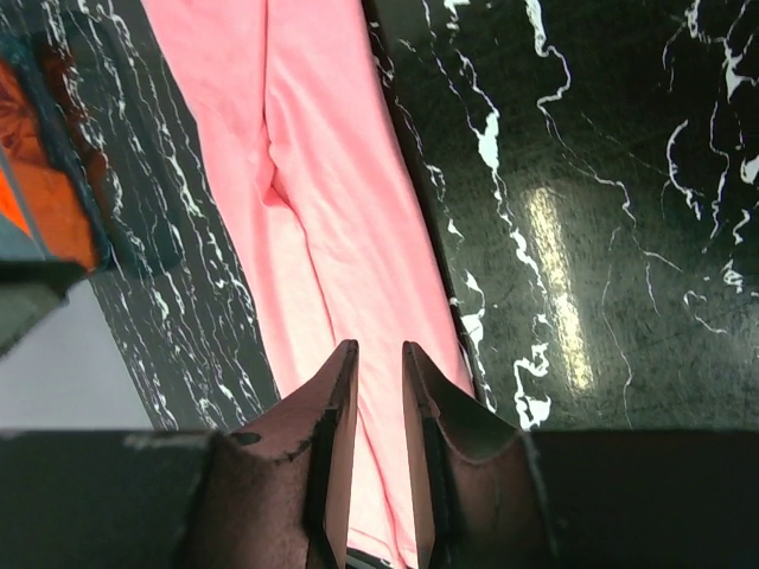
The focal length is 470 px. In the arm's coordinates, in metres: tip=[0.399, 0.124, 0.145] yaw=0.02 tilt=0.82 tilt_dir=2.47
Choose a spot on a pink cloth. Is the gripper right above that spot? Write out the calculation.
Pink cloth: at (275, 76)
Spot straight below the gripper: (541, 253)
Gap right in the picture: about -0.189 m
Gap up in the picture: about 0.092 m
Picture right, in the arm's axes = (cos(yaw), sin(yaw)) = (cos(0.02), sin(0.02)) = (1.000, 0.020)
Picture up, in the arm's axes = (-sin(yaw), cos(yaw)) = (-0.020, 1.000)
Move = gap right * picture right + gap up * picture up = -0.189 * (1.000, 0.020) + 0.092 * (-0.020, 1.000) = (-0.191, 0.088) m
Goal = tip + move = (0.399, 0.124) + (-0.191, 0.088) = (0.208, 0.212) m
Distance to move = sqrt((-0.191)^2 + 0.088^2) = 0.210 m
Lined up (within 0.02 m)? 0.210 >= 0.02, so no
